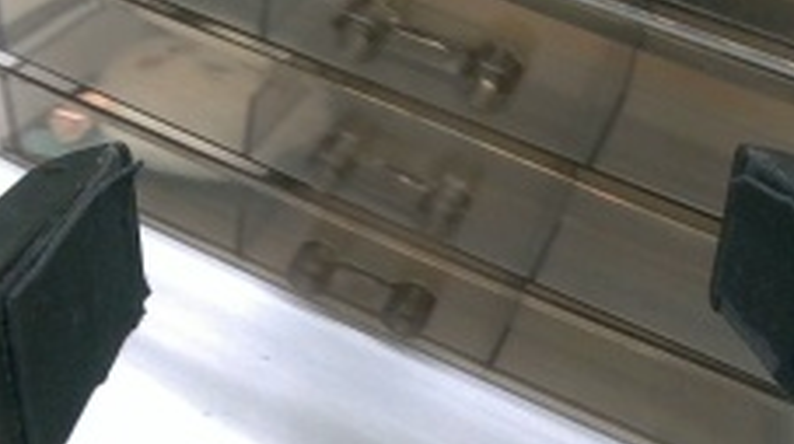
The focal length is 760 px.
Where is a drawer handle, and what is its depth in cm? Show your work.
Location: (323, 277)
Edge pixels: (296, 259), (427, 318)
Apparent span = √((427 - 296)² + (318 - 259)²) = 144 px
True span ≈ 3.5 cm
Depth = focal length × true span / apparent span = 760 × 3.5 / 144 = 18.5 cm
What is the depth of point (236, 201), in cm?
18.9
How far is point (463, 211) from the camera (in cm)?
16.2
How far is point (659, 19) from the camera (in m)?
0.13
